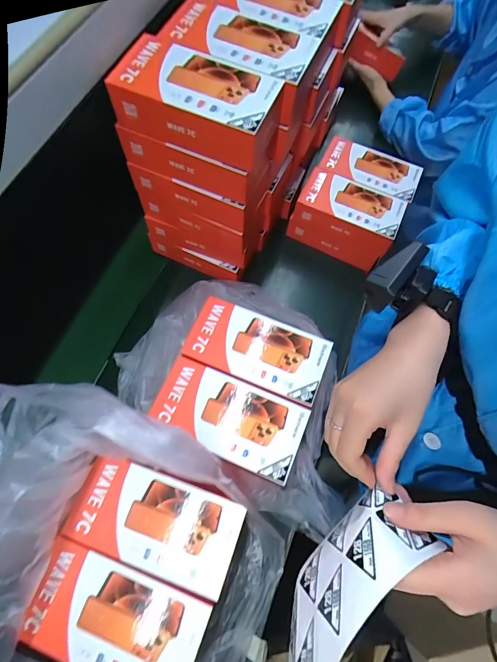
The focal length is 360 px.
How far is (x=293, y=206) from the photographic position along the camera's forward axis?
70.8 cm

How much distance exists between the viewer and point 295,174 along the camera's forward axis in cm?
73.0

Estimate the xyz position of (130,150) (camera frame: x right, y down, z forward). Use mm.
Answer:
(-162, -247, 498)

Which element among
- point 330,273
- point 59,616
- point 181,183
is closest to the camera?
point 59,616

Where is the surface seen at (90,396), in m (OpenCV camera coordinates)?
(-0.148, 0.062, 0.342)

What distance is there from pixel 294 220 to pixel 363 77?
606 mm

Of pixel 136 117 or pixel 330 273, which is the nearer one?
pixel 136 117

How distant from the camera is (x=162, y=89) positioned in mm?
407

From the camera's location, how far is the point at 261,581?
1.688 feet

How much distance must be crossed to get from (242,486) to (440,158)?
29.90 inches

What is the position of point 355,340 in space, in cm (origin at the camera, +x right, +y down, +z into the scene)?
(16.9, 1.6, 57.6)

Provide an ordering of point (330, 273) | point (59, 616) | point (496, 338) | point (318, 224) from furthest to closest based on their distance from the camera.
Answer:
point (330, 273) > point (318, 224) > point (59, 616) > point (496, 338)

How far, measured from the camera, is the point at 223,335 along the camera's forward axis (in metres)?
0.485

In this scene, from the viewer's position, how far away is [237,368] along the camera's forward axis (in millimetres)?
467

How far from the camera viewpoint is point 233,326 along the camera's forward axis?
489 millimetres

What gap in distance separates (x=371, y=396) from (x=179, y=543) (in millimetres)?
270

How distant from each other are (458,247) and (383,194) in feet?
1.269

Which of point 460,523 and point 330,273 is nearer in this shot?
point 460,523

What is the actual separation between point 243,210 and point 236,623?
558 mm

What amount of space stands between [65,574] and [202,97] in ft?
1.750

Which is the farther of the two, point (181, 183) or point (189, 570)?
point (181, 183)

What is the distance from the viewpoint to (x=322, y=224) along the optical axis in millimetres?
667

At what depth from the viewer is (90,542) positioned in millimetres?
389
